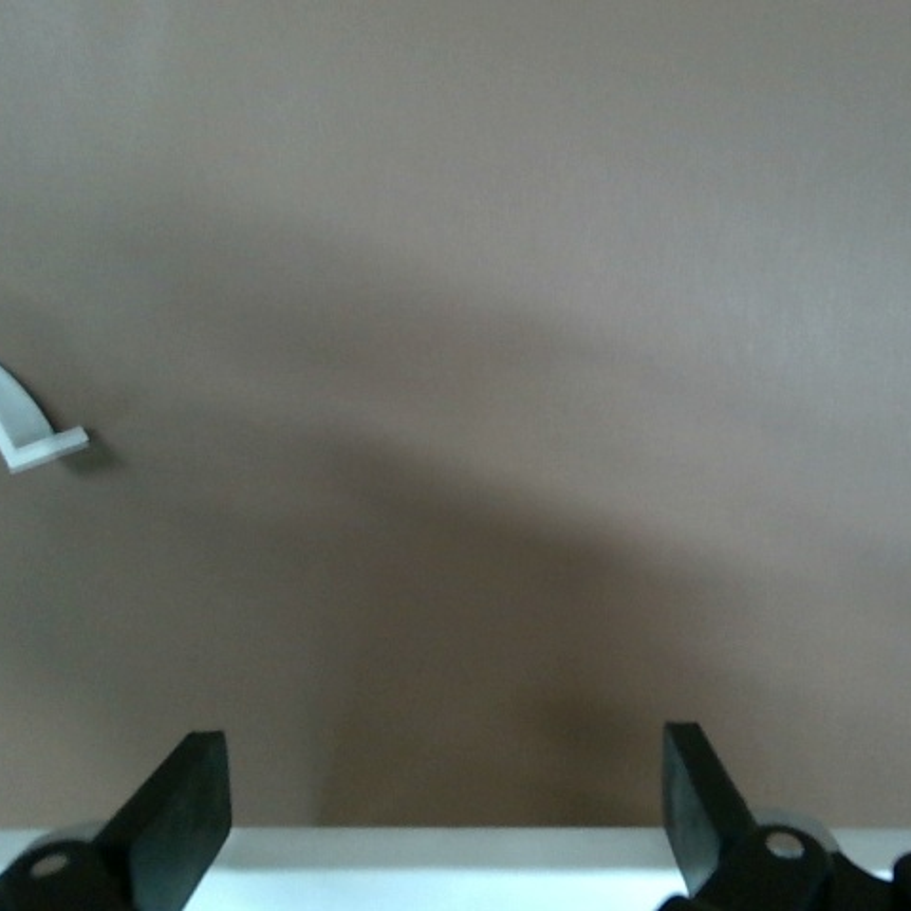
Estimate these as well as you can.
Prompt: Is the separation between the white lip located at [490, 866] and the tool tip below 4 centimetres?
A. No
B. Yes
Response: B. Yes

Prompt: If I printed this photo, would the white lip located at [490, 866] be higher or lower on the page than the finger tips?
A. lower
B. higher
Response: A. lower

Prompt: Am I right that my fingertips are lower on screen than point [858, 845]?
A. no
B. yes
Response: A. no

